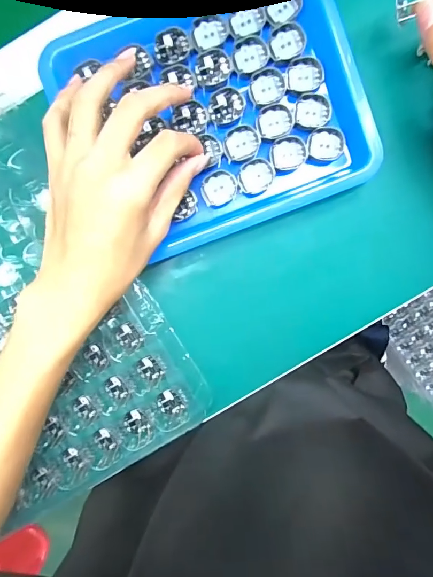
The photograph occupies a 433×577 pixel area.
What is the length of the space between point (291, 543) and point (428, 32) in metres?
0.327

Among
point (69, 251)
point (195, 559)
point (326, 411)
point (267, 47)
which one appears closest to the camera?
point (195, 559)

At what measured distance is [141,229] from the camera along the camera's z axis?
0.806 ft

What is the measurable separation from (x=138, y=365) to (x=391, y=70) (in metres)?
0.312

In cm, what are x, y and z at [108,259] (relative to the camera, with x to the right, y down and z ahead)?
(-6.7, -1.8, 24.7)

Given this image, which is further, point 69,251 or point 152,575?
point 69,251

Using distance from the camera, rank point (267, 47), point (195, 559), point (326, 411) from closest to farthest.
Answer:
point (195, 559) < point (267, 47) < point (326, 411)

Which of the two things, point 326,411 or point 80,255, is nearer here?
point 80,255

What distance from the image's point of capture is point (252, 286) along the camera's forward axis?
0.336 metres

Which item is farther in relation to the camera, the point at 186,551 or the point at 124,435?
the point at 124,435

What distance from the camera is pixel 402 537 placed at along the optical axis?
194mm

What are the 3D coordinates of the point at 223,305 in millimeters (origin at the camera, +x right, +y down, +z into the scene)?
(6, 14, 334)

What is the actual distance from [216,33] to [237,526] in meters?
0.338

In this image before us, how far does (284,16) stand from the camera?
0.300 metres

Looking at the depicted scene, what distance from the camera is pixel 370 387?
0.411 metres

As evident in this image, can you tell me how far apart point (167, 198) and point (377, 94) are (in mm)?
195

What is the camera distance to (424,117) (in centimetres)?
31.2

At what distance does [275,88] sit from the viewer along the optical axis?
306mm

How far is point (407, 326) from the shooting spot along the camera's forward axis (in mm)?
714

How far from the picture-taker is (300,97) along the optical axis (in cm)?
30.6

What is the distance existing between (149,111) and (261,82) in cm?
11.4

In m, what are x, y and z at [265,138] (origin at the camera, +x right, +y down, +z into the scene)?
(0.038, -0.117, 0.309)

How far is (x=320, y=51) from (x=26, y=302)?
27.7 centimetres
